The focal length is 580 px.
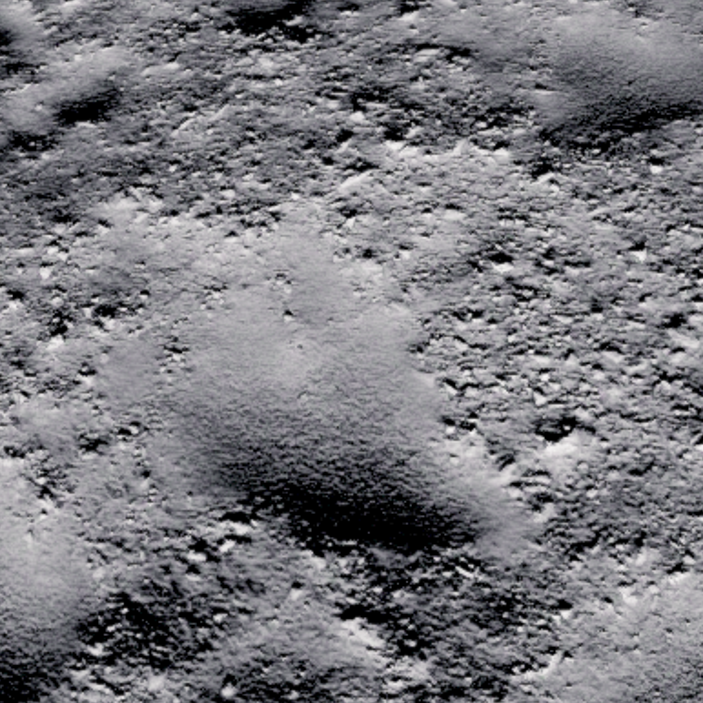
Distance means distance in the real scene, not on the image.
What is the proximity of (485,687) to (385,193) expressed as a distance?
2196mm

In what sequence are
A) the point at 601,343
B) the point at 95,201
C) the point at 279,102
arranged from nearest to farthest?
1. the point at 601,343
2. the point at 95,201
3. the point at 279,102

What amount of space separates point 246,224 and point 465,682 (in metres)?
2.21

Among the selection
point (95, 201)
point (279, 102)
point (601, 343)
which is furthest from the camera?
point (279, 102)

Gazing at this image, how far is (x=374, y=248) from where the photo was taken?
297 cm

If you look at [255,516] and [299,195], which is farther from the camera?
[299,195]

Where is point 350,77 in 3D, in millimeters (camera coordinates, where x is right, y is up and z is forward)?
(-19, 1647, 3384)

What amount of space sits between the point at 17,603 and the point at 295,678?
121cm

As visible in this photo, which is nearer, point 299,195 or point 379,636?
point 379,636

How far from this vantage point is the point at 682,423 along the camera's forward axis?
2.72m

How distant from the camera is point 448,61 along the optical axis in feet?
11.2

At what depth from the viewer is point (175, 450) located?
8.59ft

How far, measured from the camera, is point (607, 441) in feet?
8.82

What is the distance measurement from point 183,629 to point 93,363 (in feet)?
4.13

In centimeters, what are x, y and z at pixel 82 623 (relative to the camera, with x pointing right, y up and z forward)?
(-113, -112, 239)

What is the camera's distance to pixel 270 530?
253 cm

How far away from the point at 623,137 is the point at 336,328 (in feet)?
6.00

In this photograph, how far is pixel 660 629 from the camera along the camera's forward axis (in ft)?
8.06

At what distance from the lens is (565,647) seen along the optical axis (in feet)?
7.98

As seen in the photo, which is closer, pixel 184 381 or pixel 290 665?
pixel 290 665

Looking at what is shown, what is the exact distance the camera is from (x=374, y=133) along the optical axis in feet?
10.6

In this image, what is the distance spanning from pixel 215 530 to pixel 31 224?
1.97 metres

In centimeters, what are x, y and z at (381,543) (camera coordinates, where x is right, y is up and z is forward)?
(10, -77, 253)
